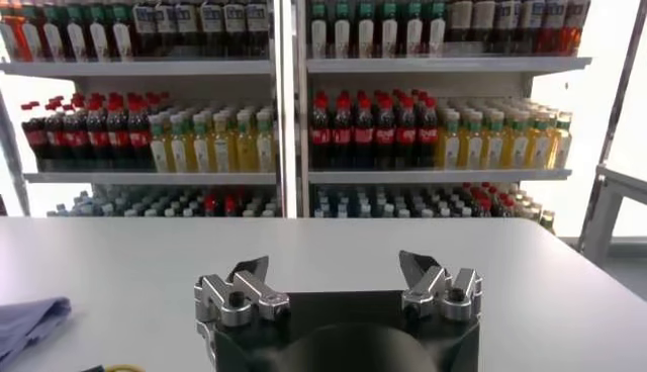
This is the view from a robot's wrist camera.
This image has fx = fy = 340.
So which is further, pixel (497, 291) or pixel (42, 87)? pixel (42, 87)
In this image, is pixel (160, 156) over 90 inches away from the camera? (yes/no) no
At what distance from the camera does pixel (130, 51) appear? 41.7 inches
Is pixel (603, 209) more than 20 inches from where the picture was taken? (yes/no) yes
